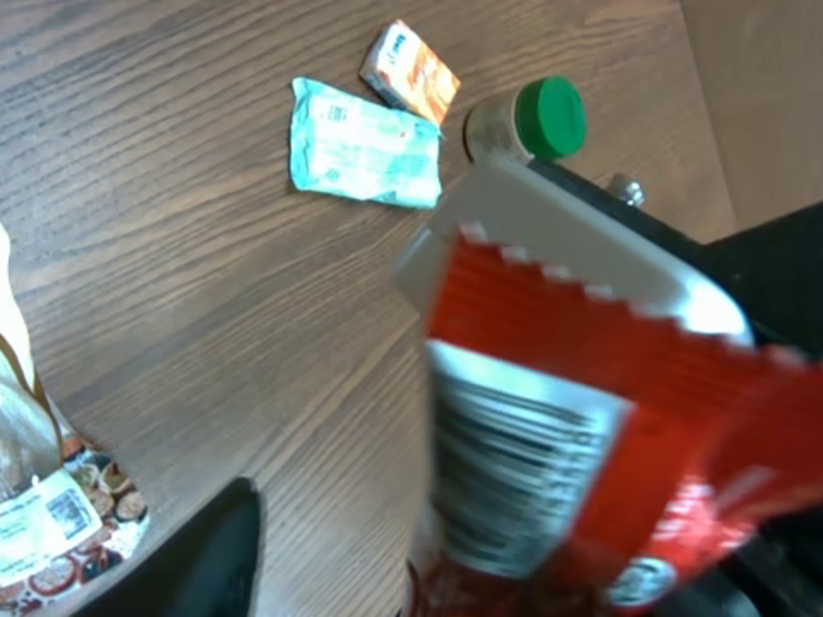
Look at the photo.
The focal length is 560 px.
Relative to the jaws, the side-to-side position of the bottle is 107mm right.
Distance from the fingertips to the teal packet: 351mm.
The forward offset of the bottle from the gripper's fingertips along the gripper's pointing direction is 398mm.
